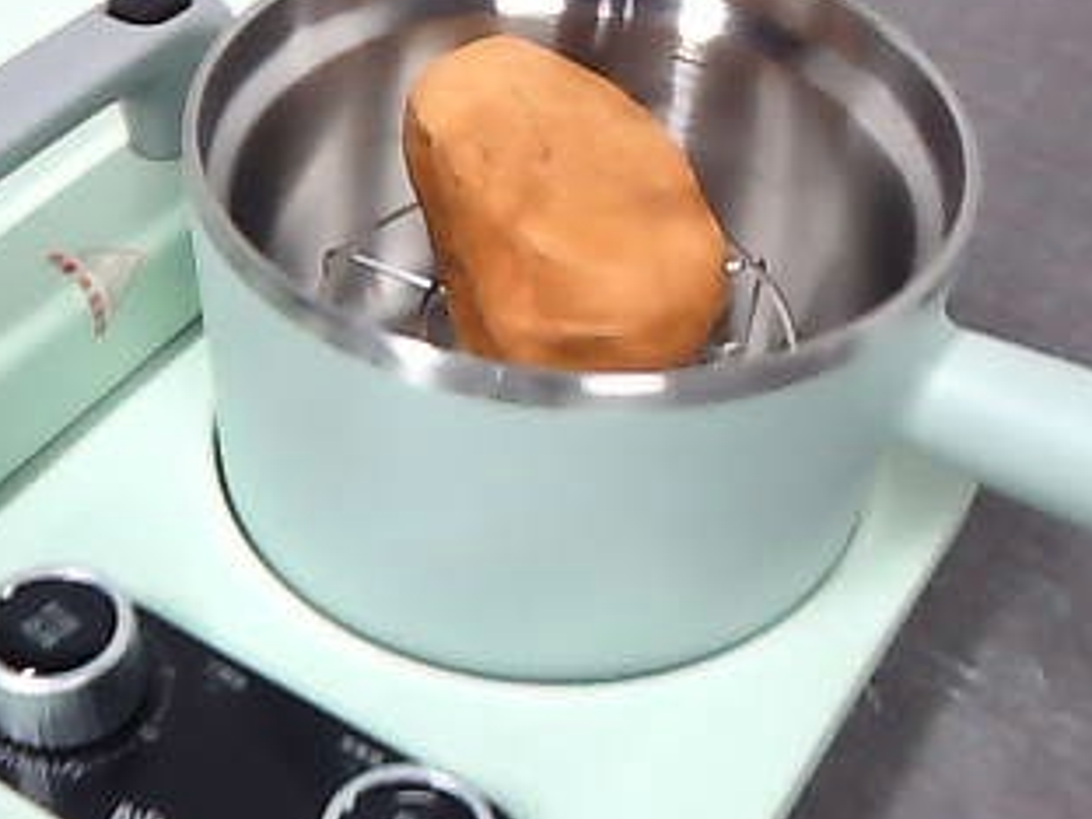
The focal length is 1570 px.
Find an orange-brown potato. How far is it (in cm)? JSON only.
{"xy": [565, 201], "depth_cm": 31.1}
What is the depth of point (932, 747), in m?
0.39
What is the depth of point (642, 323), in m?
0.31
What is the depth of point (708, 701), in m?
0.33
